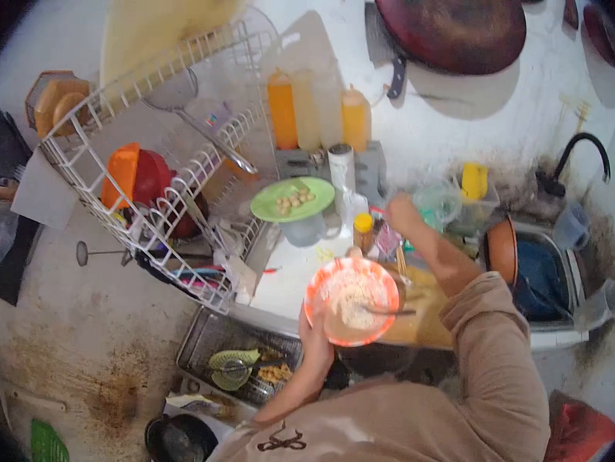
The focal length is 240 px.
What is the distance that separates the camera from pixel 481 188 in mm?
496

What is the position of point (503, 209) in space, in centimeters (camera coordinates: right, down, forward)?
(68.1, -8.2, 61.1)

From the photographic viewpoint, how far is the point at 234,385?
2.027ft

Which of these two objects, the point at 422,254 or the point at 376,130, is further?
the point at 376,130

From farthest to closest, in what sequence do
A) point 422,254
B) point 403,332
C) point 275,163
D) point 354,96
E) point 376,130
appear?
point 275,163 → point 376,130 → point 354,96 → point 403,332 → point 422,254

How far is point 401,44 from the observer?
359mm

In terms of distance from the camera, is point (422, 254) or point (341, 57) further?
point (341, 57)

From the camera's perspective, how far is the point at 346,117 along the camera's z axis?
1.764 ft

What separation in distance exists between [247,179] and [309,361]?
1.990 feet

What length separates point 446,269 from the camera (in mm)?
344

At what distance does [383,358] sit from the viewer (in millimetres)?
964

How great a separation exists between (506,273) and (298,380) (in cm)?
61.1

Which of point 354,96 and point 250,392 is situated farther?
point 250,392

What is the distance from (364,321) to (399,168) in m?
0.457

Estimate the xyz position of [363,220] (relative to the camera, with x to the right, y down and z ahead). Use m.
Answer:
(0.130, -0.024, 0.544)

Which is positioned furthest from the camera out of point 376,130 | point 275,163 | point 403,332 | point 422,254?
point 275,163

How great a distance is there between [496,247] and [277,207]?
0.618 m

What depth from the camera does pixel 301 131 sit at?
61.3cm

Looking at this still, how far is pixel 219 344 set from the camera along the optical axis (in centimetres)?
75.2

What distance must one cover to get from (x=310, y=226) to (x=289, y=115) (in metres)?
0.304

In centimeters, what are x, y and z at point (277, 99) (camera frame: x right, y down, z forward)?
(-8.1, -34.2, 54.6)

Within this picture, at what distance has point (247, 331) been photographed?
0.782m

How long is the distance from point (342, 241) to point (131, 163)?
1.858 ft
